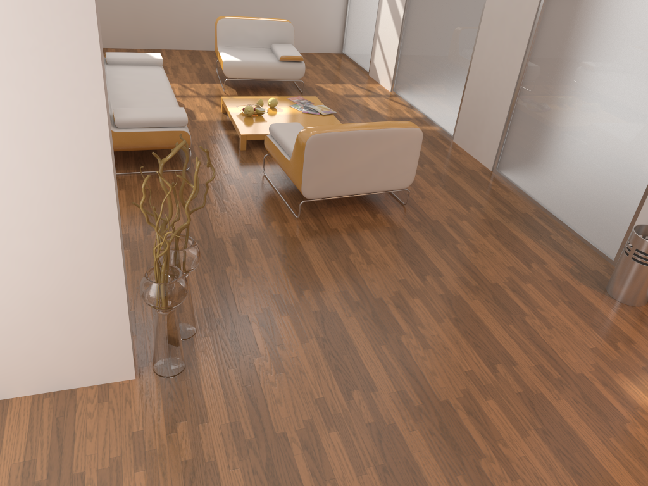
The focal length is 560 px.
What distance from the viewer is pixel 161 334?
2.49m

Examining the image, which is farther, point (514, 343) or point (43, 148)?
point (514, 343)

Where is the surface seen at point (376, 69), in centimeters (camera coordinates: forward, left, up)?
(716, -67, 221)

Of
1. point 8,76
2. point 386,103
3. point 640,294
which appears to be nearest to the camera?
point 8,76

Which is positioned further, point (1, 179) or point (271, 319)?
point (271, 319)

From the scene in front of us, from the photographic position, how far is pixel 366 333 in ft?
9.89

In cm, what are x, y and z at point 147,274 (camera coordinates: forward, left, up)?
(237, 74, -13)

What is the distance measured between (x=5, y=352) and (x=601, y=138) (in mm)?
3786

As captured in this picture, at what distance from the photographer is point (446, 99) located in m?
5.72

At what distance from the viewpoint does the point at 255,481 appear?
2198mm

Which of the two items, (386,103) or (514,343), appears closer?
(514,343)

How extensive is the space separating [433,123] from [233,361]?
4057 millimetres

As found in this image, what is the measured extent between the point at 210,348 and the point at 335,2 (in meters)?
6.42

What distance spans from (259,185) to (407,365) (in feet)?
6.83

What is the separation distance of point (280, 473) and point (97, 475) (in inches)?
27.7

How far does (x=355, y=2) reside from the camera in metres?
7.65

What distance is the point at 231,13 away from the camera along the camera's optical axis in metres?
7.50

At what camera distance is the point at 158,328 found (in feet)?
8.15

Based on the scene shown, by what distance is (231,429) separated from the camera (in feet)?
7.86

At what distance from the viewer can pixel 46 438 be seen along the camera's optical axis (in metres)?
2.27

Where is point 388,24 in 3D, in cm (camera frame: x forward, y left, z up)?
(676, -77, 262)

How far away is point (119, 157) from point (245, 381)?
2655mm

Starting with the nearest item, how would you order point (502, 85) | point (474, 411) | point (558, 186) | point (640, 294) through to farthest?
point (474, 411)
point (640, 294)
point (558, 186)
point (502, 85)
